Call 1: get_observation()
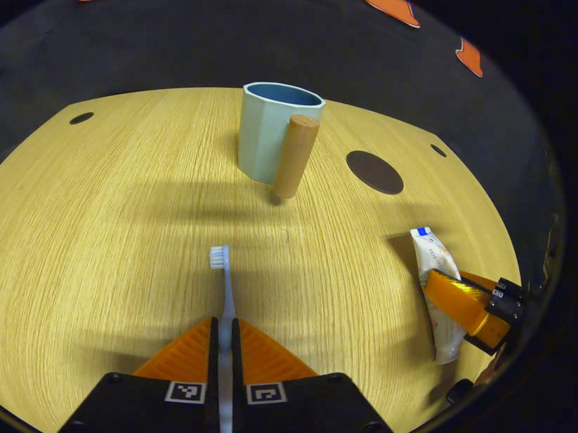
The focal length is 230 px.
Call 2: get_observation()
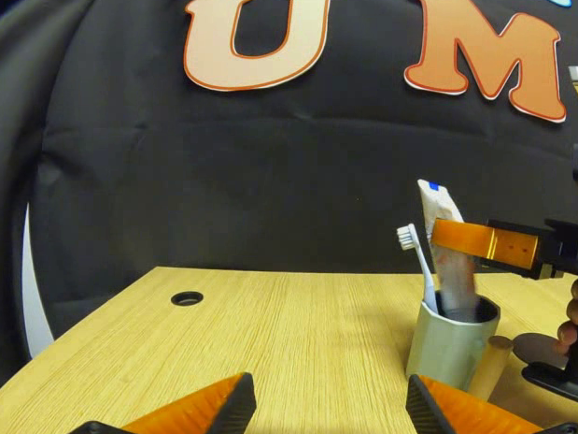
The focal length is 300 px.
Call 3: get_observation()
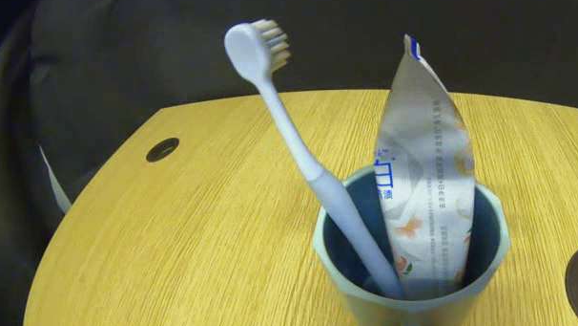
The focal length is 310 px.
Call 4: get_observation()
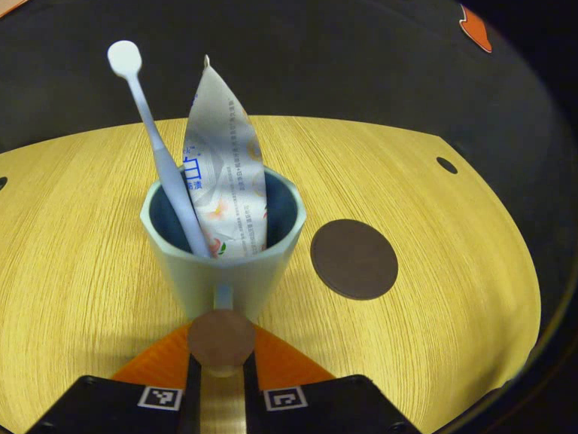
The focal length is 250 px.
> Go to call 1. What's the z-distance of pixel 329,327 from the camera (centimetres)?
15.3 cm
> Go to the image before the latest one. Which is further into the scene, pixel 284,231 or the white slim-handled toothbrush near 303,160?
pixel 284,231
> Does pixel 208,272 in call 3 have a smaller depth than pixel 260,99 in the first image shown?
no
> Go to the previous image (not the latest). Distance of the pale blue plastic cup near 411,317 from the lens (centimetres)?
9.9 cm
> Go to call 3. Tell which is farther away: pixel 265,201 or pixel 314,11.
pixel 314,11
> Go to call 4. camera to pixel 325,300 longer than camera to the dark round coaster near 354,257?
no
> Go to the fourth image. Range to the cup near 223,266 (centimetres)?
10.8 cm
